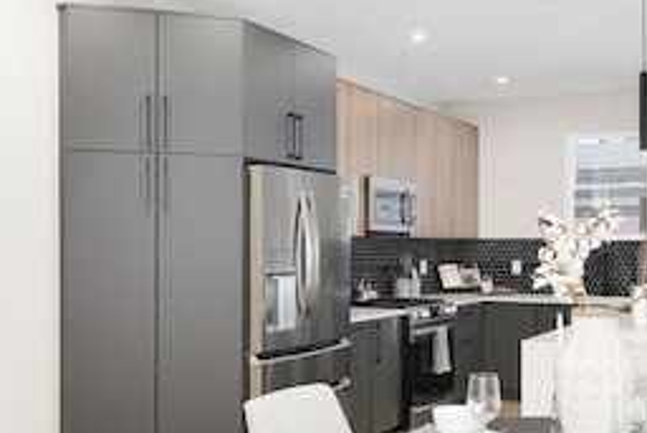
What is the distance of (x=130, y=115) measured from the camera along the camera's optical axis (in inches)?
154

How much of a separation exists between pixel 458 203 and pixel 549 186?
0.80 m

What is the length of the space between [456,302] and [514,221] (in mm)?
1282

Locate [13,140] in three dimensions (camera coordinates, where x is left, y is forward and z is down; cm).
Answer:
(132, 367, -31)

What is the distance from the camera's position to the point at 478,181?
7.53 m

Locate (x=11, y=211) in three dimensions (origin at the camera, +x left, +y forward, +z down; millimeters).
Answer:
(1334, 3639, -11)

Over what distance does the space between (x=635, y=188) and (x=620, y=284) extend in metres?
0.81

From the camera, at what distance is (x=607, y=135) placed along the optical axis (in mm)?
6950

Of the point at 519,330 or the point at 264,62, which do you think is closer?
the point at 264,62

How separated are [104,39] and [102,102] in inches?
11.1

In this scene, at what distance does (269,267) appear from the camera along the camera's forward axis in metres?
4.09

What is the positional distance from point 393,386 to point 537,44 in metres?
2.42

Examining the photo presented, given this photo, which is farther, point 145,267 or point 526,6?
point 526,6

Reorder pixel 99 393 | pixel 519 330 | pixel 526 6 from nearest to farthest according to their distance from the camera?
pixel 99 393
pixel 526 6
pixel 519 330

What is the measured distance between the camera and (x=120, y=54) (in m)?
3.90

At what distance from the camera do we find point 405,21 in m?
4.99

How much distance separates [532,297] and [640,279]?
894 millimetres

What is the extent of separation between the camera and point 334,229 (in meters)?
4.59

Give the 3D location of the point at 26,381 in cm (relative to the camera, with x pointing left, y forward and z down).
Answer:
(130, 366, 73)

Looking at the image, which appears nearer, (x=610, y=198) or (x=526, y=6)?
(x=526, y=6)

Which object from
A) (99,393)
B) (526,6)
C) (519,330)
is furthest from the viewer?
(519,330)

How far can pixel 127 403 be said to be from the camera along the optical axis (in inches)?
150

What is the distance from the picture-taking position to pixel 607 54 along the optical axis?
571 centimetres
